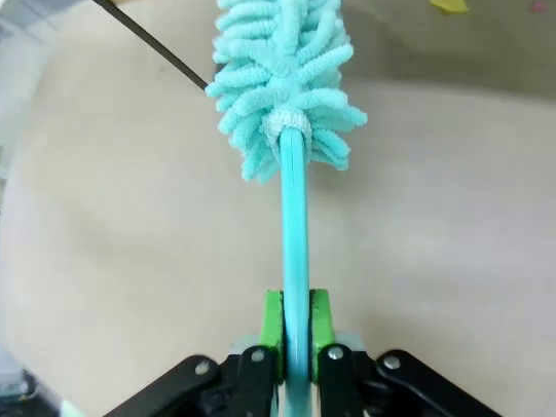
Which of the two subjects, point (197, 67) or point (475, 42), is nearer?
point (475, 42)

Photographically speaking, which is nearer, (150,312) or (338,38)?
(338,38)

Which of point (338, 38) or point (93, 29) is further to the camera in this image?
point (93, 29)

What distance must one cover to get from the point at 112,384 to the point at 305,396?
32.2 centimetres

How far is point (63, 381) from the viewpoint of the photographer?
38.1 centimetres

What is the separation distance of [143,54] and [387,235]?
361mm

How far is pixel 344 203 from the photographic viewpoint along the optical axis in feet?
0.959

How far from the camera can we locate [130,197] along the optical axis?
14.97 inches

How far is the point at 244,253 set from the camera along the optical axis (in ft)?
1.042

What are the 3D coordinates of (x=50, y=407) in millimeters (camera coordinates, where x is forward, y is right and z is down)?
(1547, -1236, 1091)

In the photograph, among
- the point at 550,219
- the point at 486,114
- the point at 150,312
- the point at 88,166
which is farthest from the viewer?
the point at 88,166

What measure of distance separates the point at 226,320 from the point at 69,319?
0.226 m

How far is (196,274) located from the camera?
1.091 feet

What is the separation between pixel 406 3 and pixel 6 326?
68.0cm

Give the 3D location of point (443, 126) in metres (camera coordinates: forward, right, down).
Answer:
(0.271, 0.132, -0.065)

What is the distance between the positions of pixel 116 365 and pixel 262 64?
35.1 cm

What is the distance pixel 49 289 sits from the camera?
0.413 metres

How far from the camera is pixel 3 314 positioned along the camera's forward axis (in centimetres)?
45.5

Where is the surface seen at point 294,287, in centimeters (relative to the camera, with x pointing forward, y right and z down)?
(13.2, 0.6, 2.8)

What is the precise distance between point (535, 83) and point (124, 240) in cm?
42.4

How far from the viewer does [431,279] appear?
0.256m

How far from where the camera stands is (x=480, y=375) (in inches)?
8.96

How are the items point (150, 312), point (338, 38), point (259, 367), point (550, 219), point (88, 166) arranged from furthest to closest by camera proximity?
point (88, 166), point (150, 312), point (550, 219), point (338, 38), point (259, 367)
